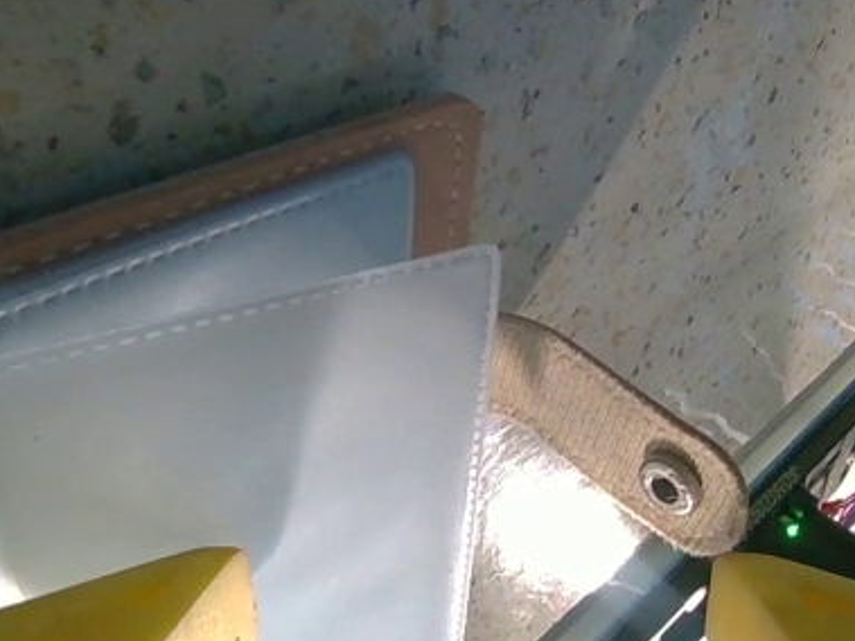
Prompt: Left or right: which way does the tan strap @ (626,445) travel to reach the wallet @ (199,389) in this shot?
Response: left

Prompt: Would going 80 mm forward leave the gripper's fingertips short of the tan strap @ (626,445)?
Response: no

